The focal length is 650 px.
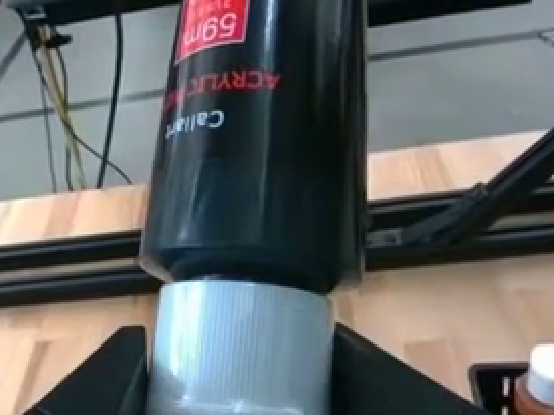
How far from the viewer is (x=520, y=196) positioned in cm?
55.2

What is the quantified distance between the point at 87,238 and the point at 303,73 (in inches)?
22.41

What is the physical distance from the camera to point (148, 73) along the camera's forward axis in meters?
3.11

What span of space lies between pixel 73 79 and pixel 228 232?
3.27m

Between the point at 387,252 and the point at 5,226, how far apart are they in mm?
412

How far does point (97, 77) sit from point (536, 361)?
9.883 feet

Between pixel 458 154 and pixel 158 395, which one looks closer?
pixel 158 395

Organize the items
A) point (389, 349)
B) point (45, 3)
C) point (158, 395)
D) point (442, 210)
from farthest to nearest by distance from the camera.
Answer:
point (45, 3), point (442, 210), point (389, 349), point (158, 395)

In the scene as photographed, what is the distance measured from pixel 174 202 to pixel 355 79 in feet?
0.12

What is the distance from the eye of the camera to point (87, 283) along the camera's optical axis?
0.58 metres

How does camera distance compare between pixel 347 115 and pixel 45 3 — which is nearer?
pixel 347 115

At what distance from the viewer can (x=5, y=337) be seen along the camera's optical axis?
557mm

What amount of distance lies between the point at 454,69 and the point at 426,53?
0.610 ft

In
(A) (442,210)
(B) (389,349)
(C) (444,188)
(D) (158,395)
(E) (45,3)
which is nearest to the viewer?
(D) (158,395)

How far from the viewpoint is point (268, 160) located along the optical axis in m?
0.10

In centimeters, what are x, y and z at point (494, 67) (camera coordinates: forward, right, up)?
(269.9, 81.9, 53.6)

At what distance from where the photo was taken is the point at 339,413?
9.0cm

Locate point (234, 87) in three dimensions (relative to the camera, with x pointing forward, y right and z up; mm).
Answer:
(100, -7, 18)

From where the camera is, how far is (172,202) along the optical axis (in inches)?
3.84

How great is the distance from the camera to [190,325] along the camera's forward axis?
0.09 meters

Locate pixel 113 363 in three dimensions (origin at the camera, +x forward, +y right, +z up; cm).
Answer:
(8.5, -2.2, -2.1)

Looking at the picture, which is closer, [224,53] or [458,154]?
[224,53]

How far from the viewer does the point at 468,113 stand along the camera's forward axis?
246.7 centimetres
